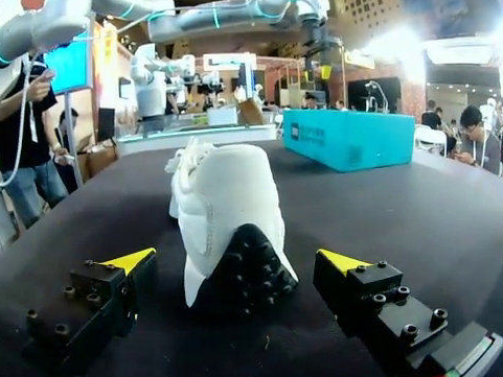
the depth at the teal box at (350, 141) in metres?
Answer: about 0.451 metres
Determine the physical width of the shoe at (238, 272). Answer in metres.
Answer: about 0.065 metres
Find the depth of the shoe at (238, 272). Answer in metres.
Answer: about 0.124 metres
